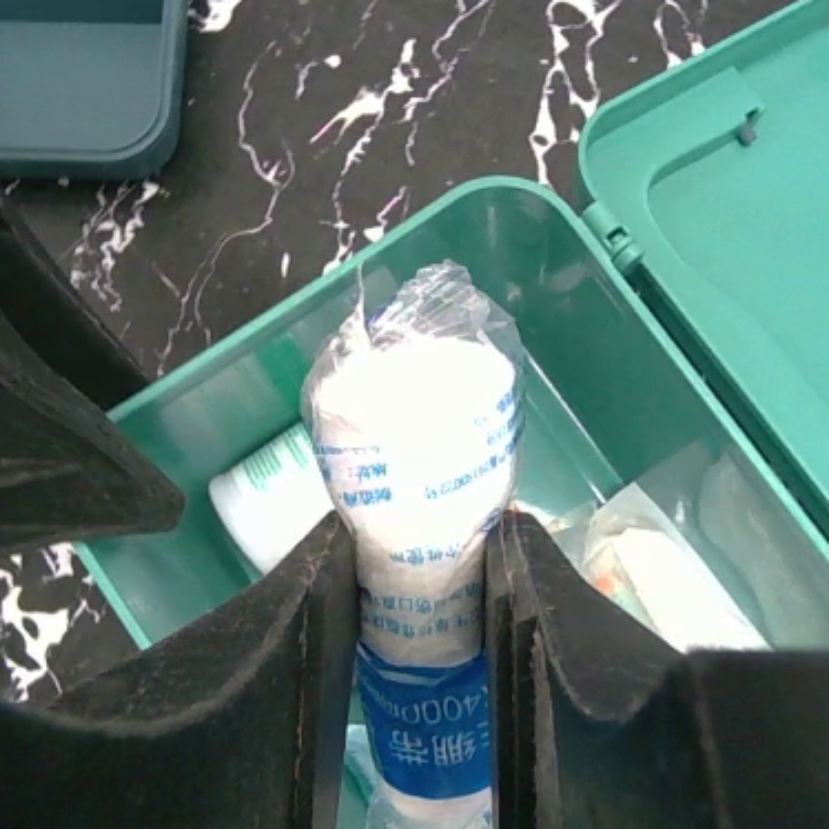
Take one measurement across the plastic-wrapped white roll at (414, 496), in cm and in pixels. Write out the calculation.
True span ≈ 9.4 cm
Edge pixels: (414, 278), (414, 819)
Apparent span = 819 − 278 = 541 px
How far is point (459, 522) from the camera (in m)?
0.126
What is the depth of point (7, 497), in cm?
19.7
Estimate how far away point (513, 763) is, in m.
0.096
